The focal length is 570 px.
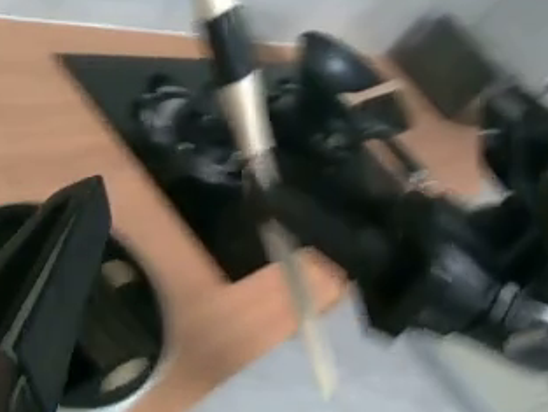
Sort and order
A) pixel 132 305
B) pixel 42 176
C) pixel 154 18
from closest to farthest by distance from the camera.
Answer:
pixel 132 305, pixel 42 176, pixel 154 18

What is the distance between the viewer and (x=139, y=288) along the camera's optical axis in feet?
1.186

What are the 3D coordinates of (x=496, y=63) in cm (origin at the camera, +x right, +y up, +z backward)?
(64.6, 41.1, -164.7)

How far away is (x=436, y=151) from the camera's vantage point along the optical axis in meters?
1.497

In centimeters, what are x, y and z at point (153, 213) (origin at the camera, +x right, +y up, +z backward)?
(-15.2, -0.9, -72.4)

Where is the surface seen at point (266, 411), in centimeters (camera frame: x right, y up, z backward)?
(-1.8, -59.1, -163.3)

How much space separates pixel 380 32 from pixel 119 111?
3.416 ft

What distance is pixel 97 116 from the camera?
30.30 inches

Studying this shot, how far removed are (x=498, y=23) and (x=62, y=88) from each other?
5.520 feet

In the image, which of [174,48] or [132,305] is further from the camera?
[174,48]

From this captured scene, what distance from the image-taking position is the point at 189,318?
0.654 meters

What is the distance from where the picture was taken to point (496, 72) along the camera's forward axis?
163.6 centimetres

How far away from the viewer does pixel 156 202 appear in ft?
2.426

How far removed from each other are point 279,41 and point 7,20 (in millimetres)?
630

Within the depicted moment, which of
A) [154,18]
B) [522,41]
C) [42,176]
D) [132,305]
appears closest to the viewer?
[132,305]

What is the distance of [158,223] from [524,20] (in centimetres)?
170.5

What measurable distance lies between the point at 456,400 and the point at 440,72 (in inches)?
49.78

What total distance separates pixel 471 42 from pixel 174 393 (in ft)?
4.807

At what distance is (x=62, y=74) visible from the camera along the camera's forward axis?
0.780m

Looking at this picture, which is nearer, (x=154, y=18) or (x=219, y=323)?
(x=219, y=323)

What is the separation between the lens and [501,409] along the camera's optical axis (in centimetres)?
212.3

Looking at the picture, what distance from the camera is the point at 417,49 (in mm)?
1770

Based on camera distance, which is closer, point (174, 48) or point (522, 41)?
point (174, 48)
